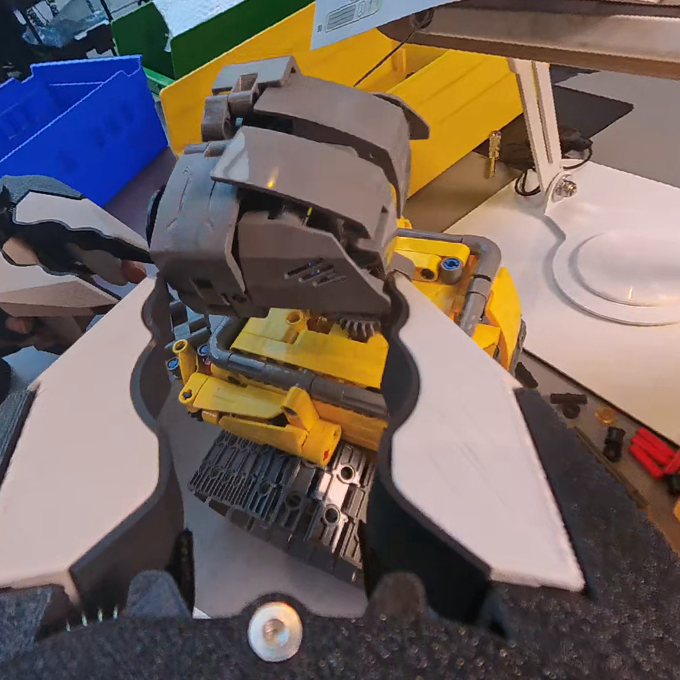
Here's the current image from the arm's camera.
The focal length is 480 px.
* **sensor-to-surface at 221,221 distance:** 4.4 inches
* **camera-to-surface at 61,211 distance:** 9.6 inches
* **depth reading for the surface at 125,573:** 2.6 inches
* **more distant: the surface at 381,106 or the surface at 492,145:** The surface at 492,145
